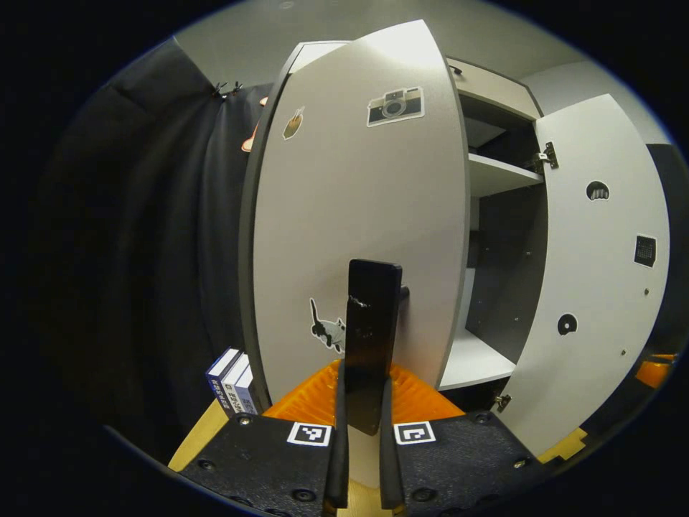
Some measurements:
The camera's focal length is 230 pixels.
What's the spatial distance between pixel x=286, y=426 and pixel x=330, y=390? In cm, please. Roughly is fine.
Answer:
5cm
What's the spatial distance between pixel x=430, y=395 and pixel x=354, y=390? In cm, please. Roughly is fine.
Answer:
5cm
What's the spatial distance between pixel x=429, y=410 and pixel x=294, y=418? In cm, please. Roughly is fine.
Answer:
6cm
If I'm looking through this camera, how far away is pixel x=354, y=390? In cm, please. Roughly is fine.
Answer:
12cm
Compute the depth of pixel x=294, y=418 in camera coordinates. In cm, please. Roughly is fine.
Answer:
8cm
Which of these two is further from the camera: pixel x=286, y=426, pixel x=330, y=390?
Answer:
Pixel x=330, y=390
